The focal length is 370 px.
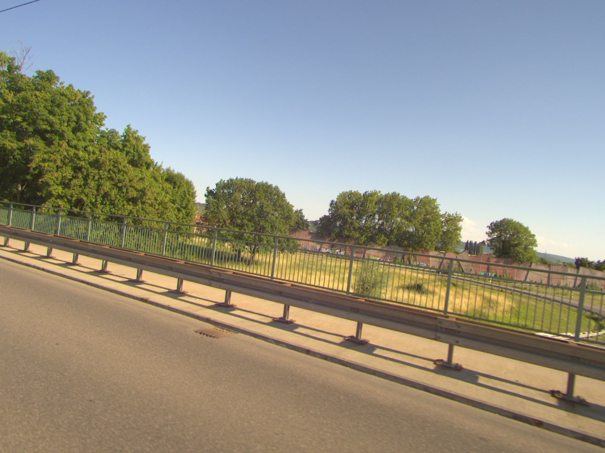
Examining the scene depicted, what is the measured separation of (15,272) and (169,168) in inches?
2174

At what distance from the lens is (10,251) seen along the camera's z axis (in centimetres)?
1076

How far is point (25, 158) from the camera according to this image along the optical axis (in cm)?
2491

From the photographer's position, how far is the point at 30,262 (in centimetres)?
933

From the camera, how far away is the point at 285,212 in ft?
215

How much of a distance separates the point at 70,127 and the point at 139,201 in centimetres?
993

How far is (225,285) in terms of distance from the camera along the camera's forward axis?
6.61m

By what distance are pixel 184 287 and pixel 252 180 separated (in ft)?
197

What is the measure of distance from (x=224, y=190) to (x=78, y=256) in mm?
56083

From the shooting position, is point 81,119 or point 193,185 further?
point 193,185

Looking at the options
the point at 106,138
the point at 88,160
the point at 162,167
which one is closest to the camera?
the point at 88,160

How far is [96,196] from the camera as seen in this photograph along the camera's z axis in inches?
864

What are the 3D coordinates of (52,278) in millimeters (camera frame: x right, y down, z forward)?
(-5546, 1106, 8071)

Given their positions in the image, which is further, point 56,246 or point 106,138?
point 106,138

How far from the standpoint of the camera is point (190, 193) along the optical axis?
6065cm

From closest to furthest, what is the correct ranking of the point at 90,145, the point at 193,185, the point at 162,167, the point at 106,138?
1. the point at 90,145
2. the point at 106,138
3. the point at 162,167
4. the point at 193,185

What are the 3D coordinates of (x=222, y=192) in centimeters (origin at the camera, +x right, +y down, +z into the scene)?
(-1432, -564, 6434)

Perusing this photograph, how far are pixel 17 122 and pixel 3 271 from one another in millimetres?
19405

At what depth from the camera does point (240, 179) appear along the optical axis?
6888 cm

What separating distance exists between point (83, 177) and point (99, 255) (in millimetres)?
16674

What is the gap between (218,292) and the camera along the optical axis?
26.8 ft

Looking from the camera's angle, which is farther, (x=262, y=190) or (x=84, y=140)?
(x=262, y=190)

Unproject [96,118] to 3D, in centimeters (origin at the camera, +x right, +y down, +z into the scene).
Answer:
(-1588, -794, 2838)
